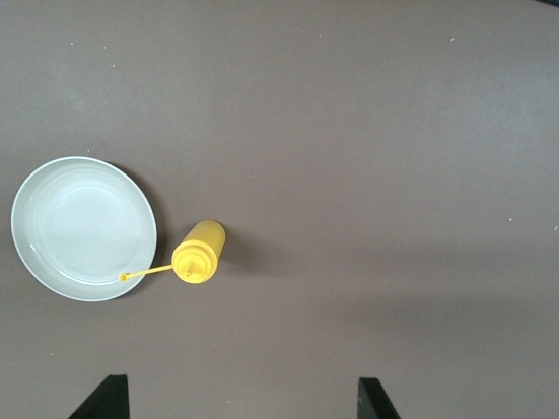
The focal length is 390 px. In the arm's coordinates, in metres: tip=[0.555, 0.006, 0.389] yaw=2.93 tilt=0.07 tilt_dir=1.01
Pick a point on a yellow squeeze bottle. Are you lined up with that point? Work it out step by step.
Yellow squeeze bottle: pixel (199, 254)
Going straight down, the gripper lands at: (268, 234)
Offset right in the image ≈ -0.067 m
Offset up in the image ≈ 0.005 m, after correcting for the viewing angle (in raw pixels, the point is below the landing spot)
Image right, in the arm's axes = (cos(yaw), sin(yaw)) = (cos(2.93), sin(2.93)) = (-0.978, 0.210)
Image up, in the arm's axes = (-sin(yaw), cos(yaw)) = (-0.210, -0.978)
Move = offset right × image right + offset up × image up = -0.067 × (-0.978, 0.210) + 0.005 × (-0.210, -0.978) = (0.064, -0.019) m
Goal = tip + move = (0.555, 0.006) + (0.064, -0.019) = (0.619, -0.013) m
Length of the move = √(0.064² + (-0.019)²) = 0.067 m
Lined up (within 0.02 m)? 0.067 ≥ 0.02, so no
